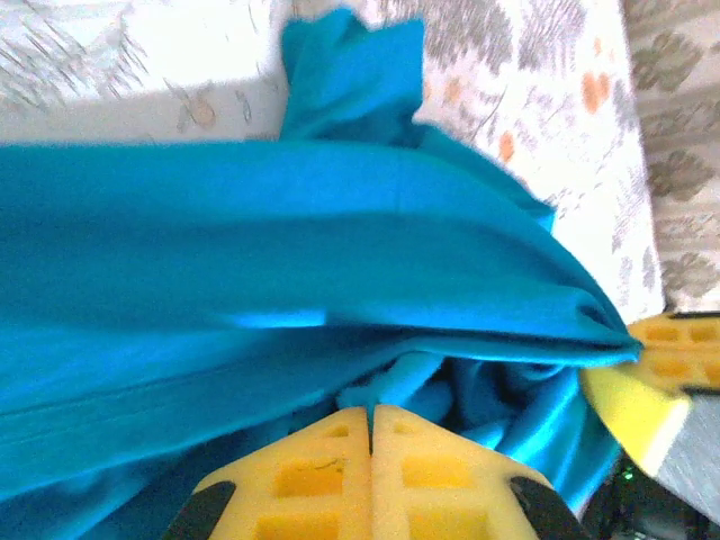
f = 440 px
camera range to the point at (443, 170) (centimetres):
15
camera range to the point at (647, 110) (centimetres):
55
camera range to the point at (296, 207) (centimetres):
14
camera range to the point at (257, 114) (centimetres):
18
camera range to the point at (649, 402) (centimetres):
13
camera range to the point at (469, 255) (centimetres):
15
